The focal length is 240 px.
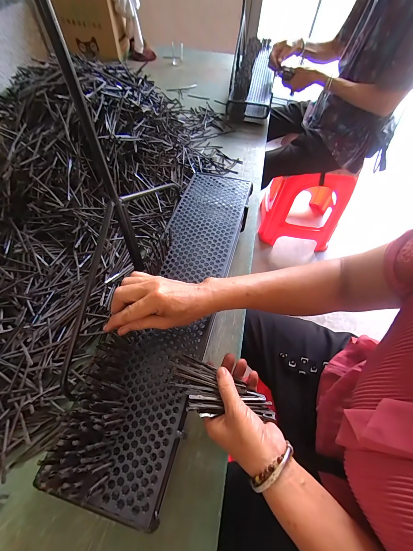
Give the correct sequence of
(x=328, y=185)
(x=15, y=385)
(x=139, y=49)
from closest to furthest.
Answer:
1. (x=15, y=385)
2. (x=328, y=185)
3. (x=139, y=49)

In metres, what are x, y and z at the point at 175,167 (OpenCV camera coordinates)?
(-0.086, -0.295, 0.665)

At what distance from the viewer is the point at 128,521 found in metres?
0.252

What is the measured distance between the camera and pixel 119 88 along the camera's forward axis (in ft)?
2.129

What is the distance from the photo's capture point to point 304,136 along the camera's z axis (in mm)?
958

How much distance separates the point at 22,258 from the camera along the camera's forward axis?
49.5 centimetres

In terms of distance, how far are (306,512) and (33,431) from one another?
0.372m

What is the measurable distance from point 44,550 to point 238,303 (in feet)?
1.258

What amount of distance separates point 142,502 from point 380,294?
14.73 inches

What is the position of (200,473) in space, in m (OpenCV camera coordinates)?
(-0.008, 0.276, 0.339)

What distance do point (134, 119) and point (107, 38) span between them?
2.978 feet

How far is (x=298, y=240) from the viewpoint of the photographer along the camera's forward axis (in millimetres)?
1405

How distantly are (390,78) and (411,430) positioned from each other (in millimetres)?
994

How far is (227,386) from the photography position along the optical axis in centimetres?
29.7

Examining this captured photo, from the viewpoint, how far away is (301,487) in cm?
24.9

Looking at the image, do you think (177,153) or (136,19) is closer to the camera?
(177,153)

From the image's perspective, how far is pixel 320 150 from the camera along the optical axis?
936mm

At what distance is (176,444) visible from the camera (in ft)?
0.950

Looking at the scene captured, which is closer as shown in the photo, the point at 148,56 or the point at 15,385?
the point at 15,385

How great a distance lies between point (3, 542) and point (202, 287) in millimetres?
398

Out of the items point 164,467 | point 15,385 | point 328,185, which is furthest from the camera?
point 328,185

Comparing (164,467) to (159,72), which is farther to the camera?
(159,72)

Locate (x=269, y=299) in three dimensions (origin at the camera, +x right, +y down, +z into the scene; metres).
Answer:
(0.089, 0.034, 0.343)
